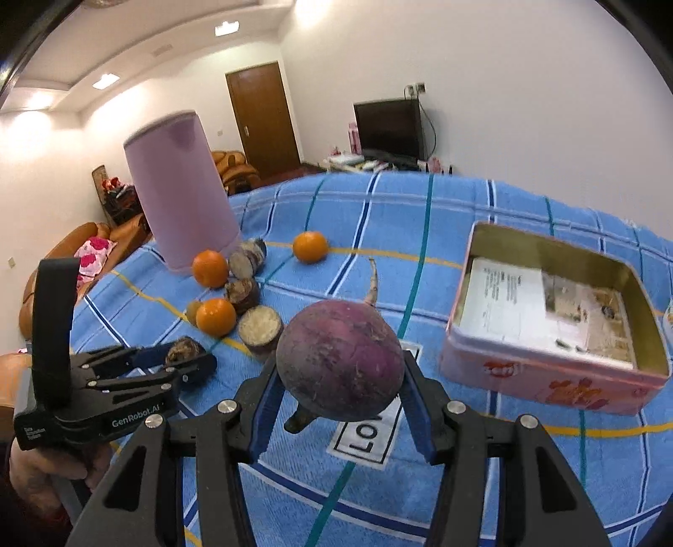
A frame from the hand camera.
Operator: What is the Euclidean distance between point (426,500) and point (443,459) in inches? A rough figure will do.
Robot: About 3 inches.
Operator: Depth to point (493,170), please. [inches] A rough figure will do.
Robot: About 46 inches.
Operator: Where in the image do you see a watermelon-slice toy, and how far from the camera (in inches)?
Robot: Not in this picture.
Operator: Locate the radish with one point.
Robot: (340,360)
